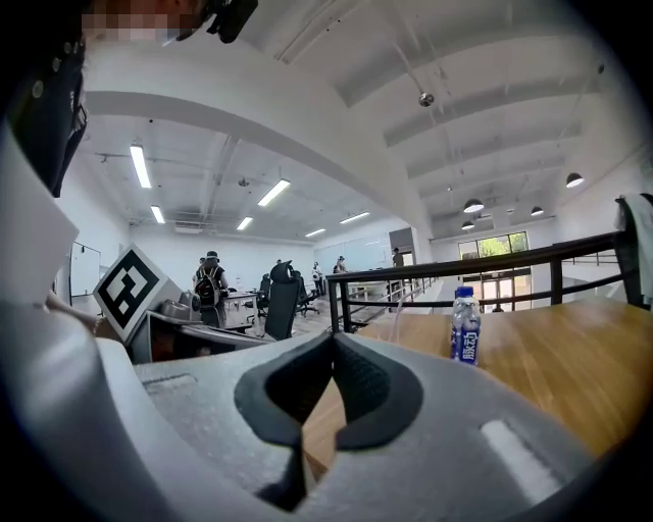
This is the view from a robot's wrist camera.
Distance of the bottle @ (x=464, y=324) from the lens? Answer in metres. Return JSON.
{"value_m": 0.27}
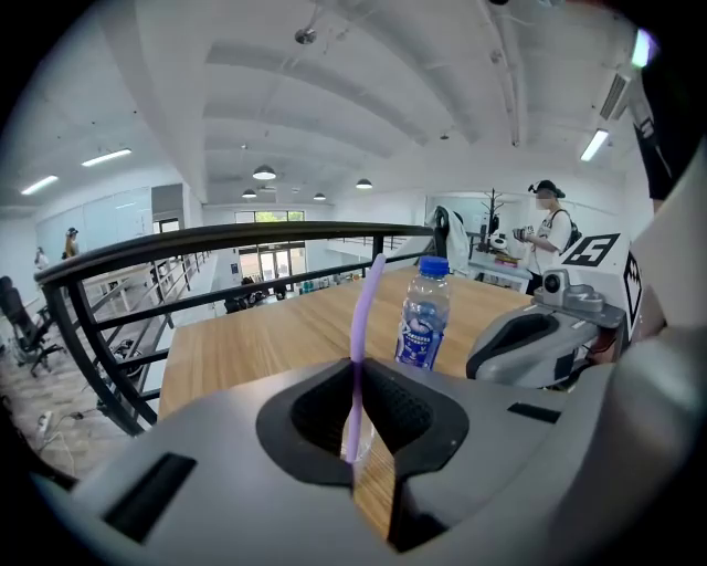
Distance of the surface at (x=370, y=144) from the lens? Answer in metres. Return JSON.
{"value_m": 4.44}
